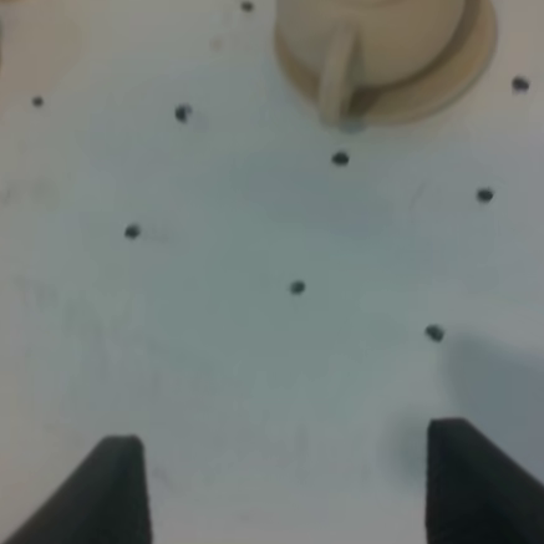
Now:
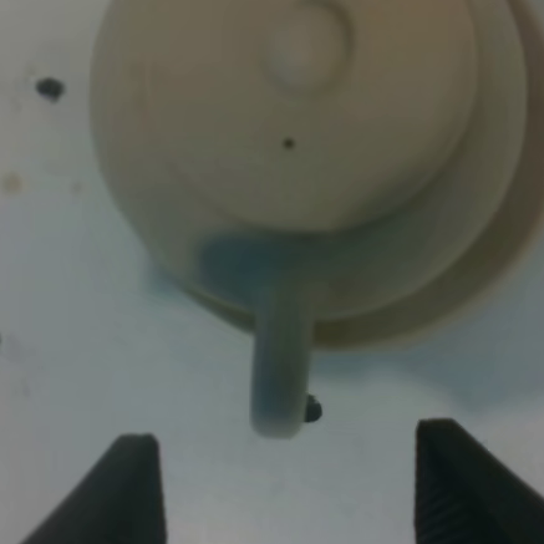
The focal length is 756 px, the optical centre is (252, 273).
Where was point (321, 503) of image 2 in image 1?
[339, 201]
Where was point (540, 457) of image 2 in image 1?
[458, 191]
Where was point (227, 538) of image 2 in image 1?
[286, 212]
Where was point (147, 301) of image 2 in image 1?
[270, 98]
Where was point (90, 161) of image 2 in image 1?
[257, 33]
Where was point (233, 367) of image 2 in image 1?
[307, 133]
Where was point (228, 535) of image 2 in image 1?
[286, 211]
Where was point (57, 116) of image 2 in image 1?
[247, 13]
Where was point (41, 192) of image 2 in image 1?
[230, 44]
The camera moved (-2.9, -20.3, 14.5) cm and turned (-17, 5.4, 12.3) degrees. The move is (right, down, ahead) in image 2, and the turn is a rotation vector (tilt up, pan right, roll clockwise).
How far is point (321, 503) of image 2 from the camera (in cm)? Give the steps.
In image 1: (339, 201)
Lens distortion: small
Without the rotation = (339, 201) rotated by (17, -5.4, -12.3) degrees = (227, -47)
Parallax in y = -47 − 503 = -550 px
Pixels from centre = -47 − 273 = -320 px
Depth = (focal length × move down − pixels from centre × move ahead) / parallax = (756 × (-20.3) − (-320) × 14.5) / (-550) = (-15346.8 − (-4640)) / (-550) = -10706.8 / (-550) = 19.5 cm
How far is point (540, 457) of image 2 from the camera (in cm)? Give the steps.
In image 1: (458, 191)
Lens distortion: small
Without the rotation = (458, 191) rotated by (17, -5.4, -12.3) degrees = (349, -84)
Parallax in y = -84 − 457 = -541 px
Pixels from centre = -84 − 273 = -357 px
Depth = (focal length × move down − pixels from centre × move ahead) / parallax = (756 × (-20.3) − (-357) × 14.5) / (-541) = (-15346.8 − (-5176.5)) / (-541) = -10170.3 / (-541) = 18.8 cm
